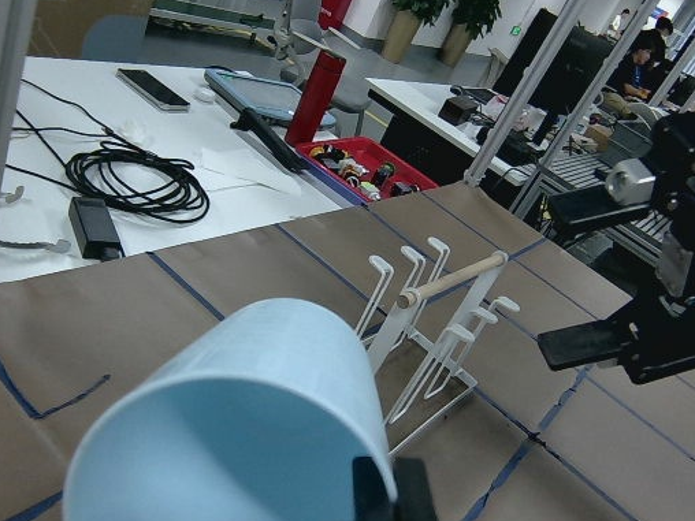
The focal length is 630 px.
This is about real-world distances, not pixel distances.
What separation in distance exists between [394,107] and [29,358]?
6.036ft

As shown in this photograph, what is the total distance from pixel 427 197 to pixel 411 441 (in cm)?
72.8

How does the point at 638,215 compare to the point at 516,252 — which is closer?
the point at 638,215

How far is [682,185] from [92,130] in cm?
100.3

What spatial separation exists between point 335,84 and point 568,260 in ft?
2.10

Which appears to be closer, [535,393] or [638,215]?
[638,215]

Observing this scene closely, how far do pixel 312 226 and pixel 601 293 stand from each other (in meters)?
0.66

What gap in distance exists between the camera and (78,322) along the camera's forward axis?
630 millimetres

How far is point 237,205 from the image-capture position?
1.12m

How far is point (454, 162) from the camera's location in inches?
86.06

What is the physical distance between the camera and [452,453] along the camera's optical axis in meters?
0.71

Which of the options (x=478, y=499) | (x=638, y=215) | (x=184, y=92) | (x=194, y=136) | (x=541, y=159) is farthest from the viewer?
(x=541, y=159)

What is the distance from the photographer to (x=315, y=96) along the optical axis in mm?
1391

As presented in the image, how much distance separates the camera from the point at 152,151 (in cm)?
115.3

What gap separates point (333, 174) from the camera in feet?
4.40

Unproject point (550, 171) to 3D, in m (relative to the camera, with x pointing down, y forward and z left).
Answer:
(-0.279, 1.998, -0.638)

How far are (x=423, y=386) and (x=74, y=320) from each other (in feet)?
1.34

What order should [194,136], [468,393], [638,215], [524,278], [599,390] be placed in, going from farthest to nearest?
[194,136], [524,278], [599,390], [468,393], [638,215]

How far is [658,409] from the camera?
39.52 inches

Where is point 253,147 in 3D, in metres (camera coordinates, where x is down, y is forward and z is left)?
(-0.243, 1.363, 0.201)

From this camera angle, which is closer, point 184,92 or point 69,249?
point 69,249

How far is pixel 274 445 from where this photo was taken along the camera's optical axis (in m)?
0.20

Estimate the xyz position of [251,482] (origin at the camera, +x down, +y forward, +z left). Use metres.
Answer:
(0.065, 0.185, 0.028)
